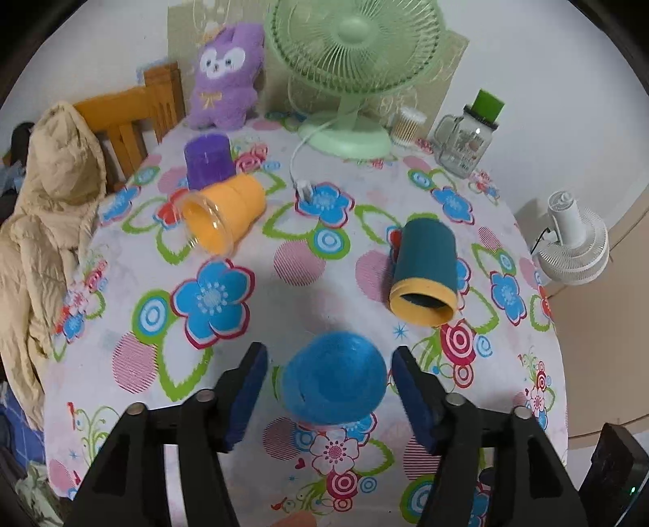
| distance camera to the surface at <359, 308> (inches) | 9.6 |
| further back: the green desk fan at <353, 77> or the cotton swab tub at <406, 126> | cotton swab tub |
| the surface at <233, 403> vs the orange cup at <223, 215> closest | surface at <233, 403> |
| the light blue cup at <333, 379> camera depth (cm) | 13.0 |
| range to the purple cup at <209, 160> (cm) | 22.0 |
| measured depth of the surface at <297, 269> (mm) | 254 |
